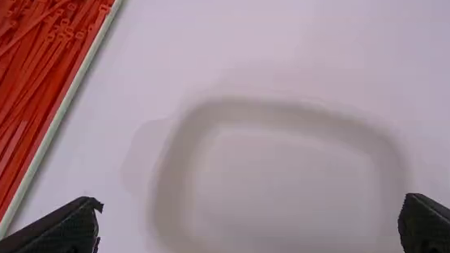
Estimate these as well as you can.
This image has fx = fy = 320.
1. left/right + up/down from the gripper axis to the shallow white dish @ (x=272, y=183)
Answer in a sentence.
To line the gripper up with the shallow white dish @ (x=272, y=183) in its own frame, it should move 18 mm right and 107 mm down.
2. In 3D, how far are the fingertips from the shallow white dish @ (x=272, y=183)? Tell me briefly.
Around 174 mm to the shallow white dish @ (x=272, y=183).
